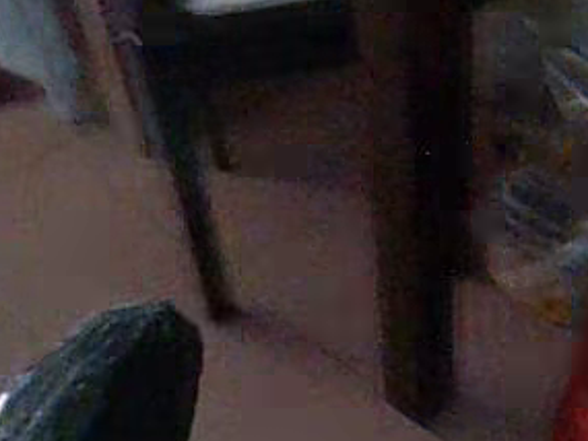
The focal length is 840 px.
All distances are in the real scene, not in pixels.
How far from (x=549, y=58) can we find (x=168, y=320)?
36.93 inches

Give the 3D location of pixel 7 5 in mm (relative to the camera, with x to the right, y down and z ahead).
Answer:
(-468, -351, 1469)

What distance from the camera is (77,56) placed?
1558 millimetres

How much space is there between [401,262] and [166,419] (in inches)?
29.43

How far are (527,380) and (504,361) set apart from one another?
1.55 inches

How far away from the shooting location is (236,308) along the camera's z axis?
1162mm

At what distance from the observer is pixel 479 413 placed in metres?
0.962

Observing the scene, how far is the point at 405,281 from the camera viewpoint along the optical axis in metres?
0.841

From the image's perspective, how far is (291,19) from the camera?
91.2 cm

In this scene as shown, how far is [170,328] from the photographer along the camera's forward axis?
0.097 m

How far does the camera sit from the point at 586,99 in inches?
33.98

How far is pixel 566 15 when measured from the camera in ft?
3.494

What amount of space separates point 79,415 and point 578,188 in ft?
3.073

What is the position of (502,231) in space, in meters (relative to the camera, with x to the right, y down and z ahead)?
(0.278, 0.015, 1.094)

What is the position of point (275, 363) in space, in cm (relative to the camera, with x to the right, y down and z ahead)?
(-2.2, 18.5, 107.0)

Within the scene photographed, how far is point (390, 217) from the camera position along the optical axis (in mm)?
807
